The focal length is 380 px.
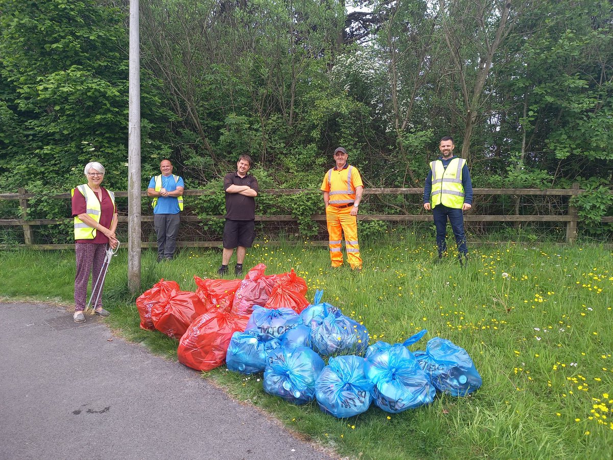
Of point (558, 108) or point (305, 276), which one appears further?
point (558, 108)

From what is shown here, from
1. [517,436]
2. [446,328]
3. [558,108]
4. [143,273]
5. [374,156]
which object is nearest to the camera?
[517,436]

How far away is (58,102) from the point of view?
340 inches

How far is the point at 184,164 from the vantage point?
32.2ft

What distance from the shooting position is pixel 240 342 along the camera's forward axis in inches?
130

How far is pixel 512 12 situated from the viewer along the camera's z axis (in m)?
7.20

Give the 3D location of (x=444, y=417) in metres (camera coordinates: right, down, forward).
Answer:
(0.92, 1.25, 2.53)

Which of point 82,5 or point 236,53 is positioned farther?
point 236,53

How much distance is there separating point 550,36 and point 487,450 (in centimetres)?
793

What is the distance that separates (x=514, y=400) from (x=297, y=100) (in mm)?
9068

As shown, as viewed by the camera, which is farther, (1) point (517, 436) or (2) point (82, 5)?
(2) point (82, 5)

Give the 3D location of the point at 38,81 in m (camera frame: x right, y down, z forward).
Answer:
(-5.81, -3.22, 8.22)

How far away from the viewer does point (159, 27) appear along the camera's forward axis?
9109 millimetres

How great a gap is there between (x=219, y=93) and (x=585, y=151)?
8.38 meters

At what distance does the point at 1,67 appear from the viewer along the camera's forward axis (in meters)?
9.65

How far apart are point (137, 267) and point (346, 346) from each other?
10.5 feet

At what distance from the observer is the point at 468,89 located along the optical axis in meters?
8.31

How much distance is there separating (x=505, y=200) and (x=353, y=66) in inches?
196

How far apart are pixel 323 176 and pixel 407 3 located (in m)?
4.09

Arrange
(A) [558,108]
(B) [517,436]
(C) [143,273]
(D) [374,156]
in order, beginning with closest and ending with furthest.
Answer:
(B) [517,436], (C) [143,273], (A) [558,108], (D) [374,156]

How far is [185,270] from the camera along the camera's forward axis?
588cm

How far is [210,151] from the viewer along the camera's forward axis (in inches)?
389

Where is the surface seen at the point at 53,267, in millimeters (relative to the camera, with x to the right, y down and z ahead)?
(-4350, 645, 6527)
